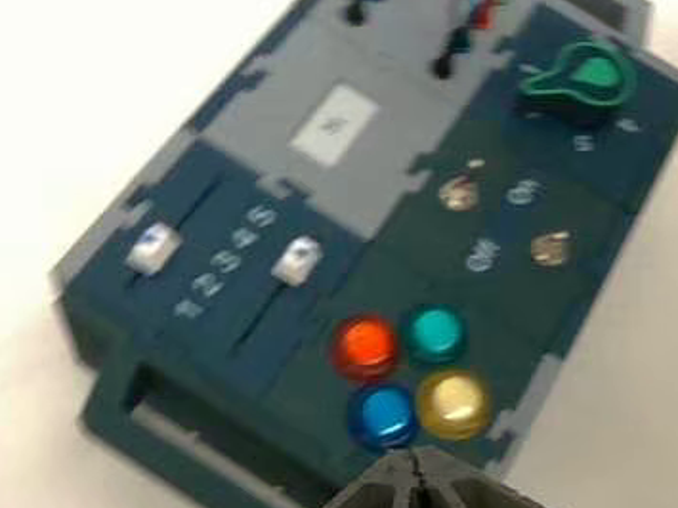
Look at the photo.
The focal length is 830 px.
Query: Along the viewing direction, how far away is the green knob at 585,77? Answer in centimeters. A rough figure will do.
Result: Its depth is about 45 centimeters.
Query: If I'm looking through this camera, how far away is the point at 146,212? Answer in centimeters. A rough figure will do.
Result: It's roughly 39 centimeters from the lens.
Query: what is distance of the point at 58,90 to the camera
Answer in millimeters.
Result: 516 millimeters, roughly.
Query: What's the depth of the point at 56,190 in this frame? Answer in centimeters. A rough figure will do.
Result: It's about 48 centimeters away.
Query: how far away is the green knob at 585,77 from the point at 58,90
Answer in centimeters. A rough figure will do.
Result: Roughly 31 centimeters in a straight line.
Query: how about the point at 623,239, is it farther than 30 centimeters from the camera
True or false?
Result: true
